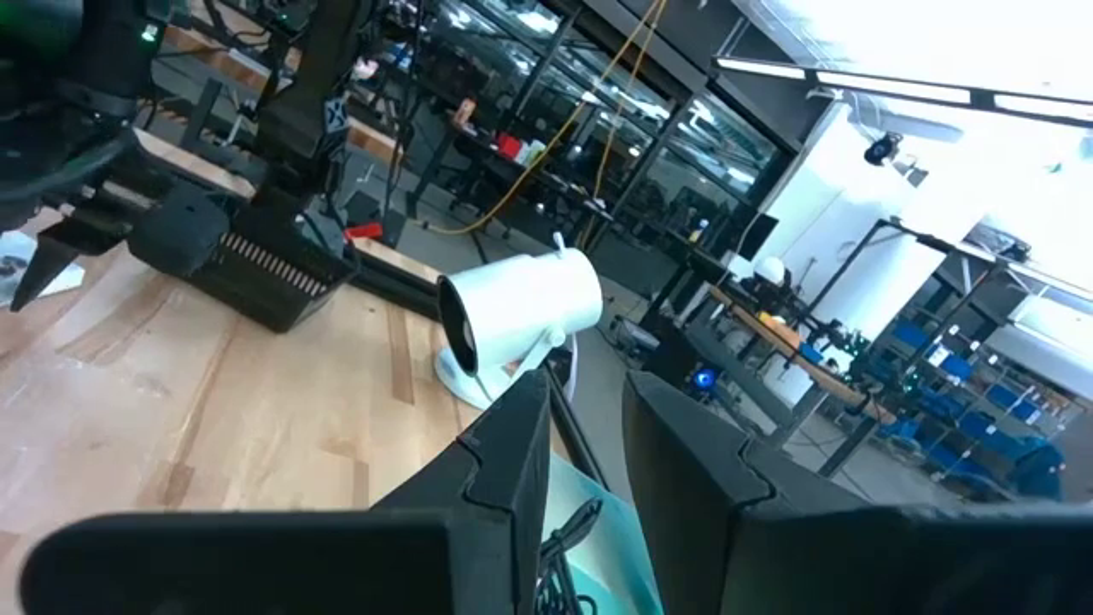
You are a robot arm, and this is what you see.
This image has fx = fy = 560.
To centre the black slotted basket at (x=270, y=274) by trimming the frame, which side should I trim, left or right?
Right.
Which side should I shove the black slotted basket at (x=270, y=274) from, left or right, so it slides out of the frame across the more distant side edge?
Left.
